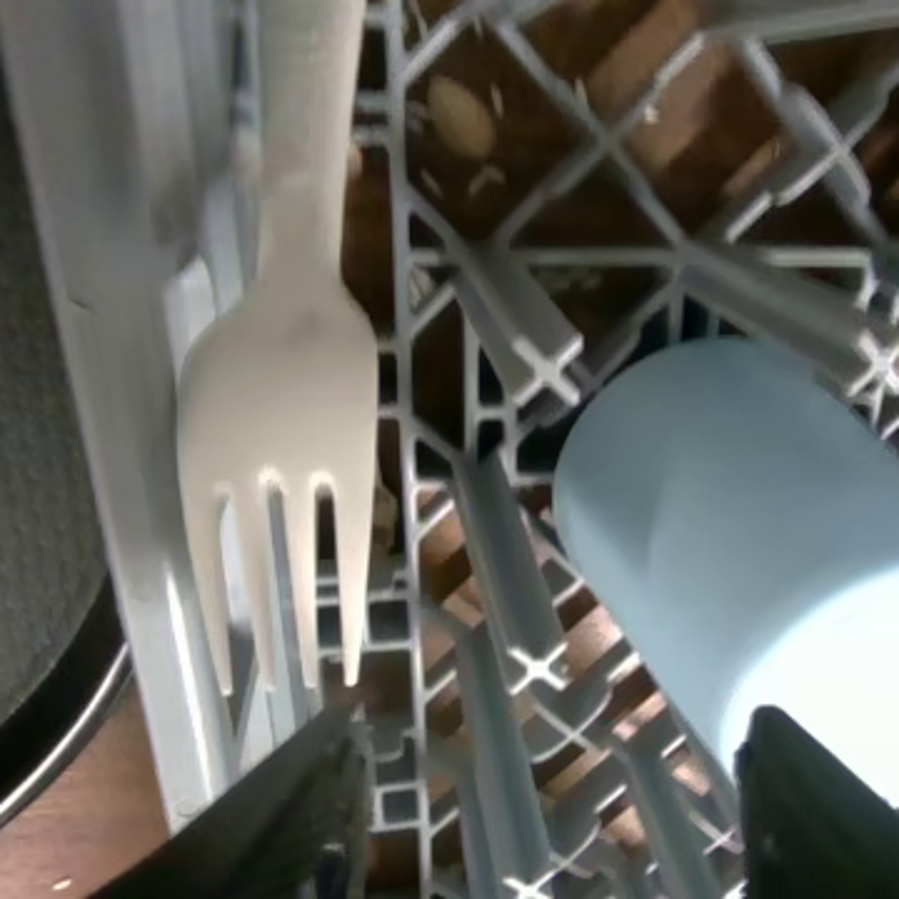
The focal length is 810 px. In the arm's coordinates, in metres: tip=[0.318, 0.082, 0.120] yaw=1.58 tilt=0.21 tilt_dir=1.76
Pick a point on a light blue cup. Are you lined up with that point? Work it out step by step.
Light blue cup: at (807, 590)
Spot straight below the gripper: (446, 414)
Error right in the picture ≈ 0.046 m
Error up in the picture ≈ 0.002 m
Picture right, in the arm's axes = (cos(yaw), sin(yaw)) = (cos(1.58), sin(1.58)) = (-0.009, 1.000)
Picture up, in the arm's axes = (-sin(yaw), cos(yaw)) = (-1.000, -0.009)
Move = error right · picture right + error up · picture up = 0.046 · (-0.009, 1.000) + 0.002 · (-1.000, -0.009) = (-0.002, 0.046) m
Goal = tip + move = (0.318, 0.082) + (-0.002, 0.046) = (0.316, 0.128) m
Length of the move = √((-0.002)² + 0.046²) = 0.046 m
Lined up (within 0.02 m)? 0.046 ≥ 0.02, so no
